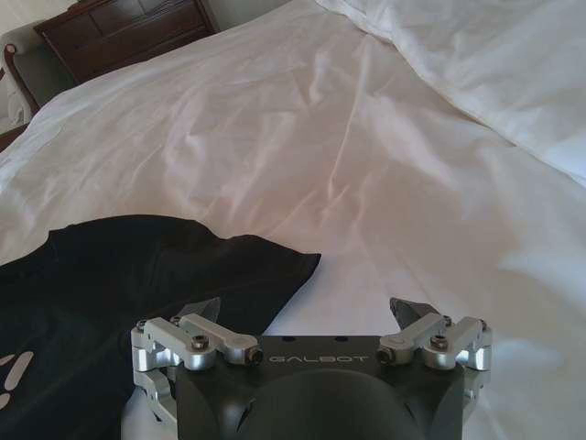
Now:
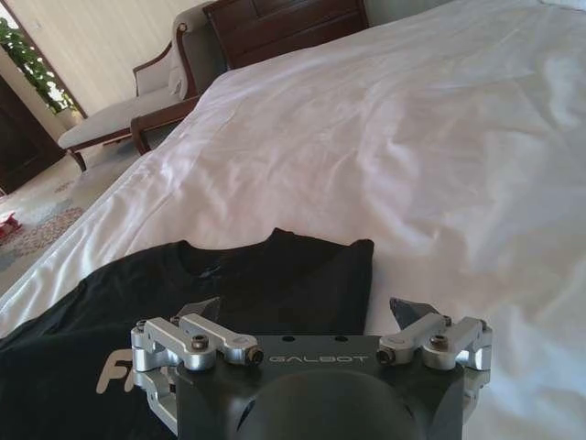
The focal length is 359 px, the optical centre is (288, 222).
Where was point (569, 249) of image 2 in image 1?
[297, 194]
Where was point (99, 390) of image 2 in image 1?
out of view
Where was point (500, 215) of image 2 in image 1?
[258, 178]
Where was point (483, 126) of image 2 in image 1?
[262, 110]
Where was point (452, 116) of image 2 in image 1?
[241, 106]
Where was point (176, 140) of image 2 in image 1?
out of view
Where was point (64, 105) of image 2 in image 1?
out of view
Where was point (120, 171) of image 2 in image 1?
out of view
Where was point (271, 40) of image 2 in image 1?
[121, 58]
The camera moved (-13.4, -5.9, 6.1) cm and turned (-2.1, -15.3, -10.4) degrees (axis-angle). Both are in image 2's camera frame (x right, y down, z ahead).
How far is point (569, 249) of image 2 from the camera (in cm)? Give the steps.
In image 1: (297, 194)
Lens distortion: small
Without the rotation = (297, 194) rotated by (2.1, 15.3, 10.4) degrees = (402, 190)
Disparity in x = 402 − 569 = -167 px
Pixels from centre = 402 − 288 = 114 px
Depth = (focal length × move right − pixels from centre × move ahead) / disparity = (359 × (-13.4) − 114 × 6.1) / (-167) = (-4810.6 − 695.4) / (-167) = -5506 / (-167) = 33.0 cm
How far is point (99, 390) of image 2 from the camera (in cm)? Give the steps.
In image 1: out of view, so can't triangulate
Estimated depth ≈ 38.2 cm
